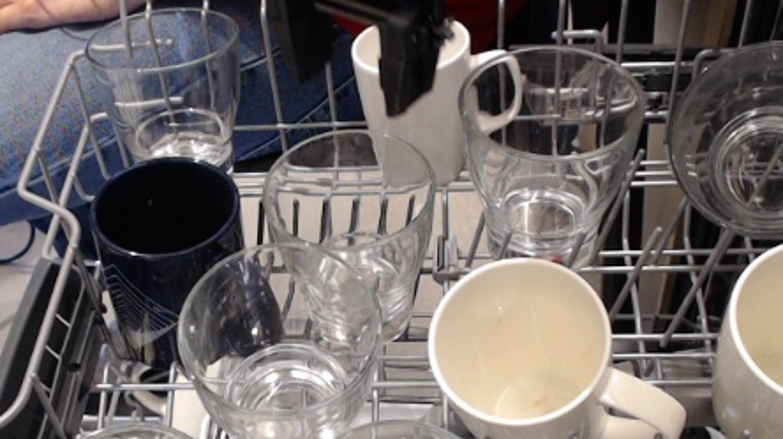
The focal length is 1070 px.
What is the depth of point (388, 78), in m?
0.476
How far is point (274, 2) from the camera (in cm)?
49.5
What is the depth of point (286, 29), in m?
0.501
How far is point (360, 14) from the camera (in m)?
0.476
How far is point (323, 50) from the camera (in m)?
0.529
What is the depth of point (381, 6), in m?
0.474
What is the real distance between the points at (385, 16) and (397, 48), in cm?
1.9
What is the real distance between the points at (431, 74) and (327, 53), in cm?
6.6
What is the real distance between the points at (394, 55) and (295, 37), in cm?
6.5
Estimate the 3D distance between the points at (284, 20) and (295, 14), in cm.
0.6
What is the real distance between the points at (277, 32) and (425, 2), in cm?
9.1
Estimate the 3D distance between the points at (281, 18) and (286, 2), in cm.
1.0
